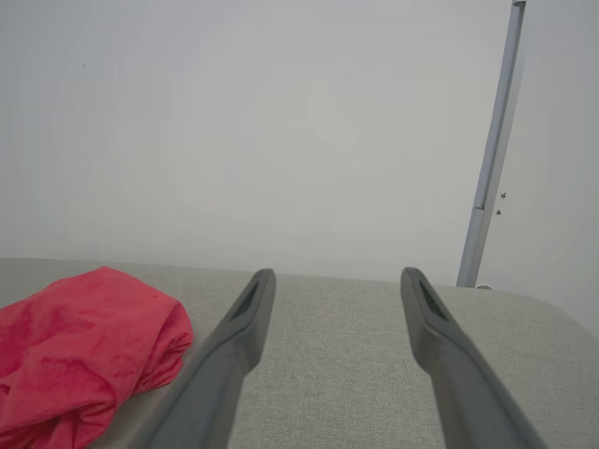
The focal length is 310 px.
The real-world distance between the post at pixel [493, 150] and the garment at pixel [76, 348] is approximately 69.2 cm.
Of the garment at pixel [76, 348] and the post at pixel [493, 150], the camera is farther from the post.
The segment joining point [505, 274] and point [175, 76] has a length of 84.9 cm.
Relative to the camera, point [505, 274] sits at a depth of 71.1 cm.
The depth of point [175, 76] is 60.3 cm.
Between point [429, 417] and point [221, 65], the one lying at greater depth is point [221, 65].
From the look of it, point [279, 100] is 59.0 cm from the camera.
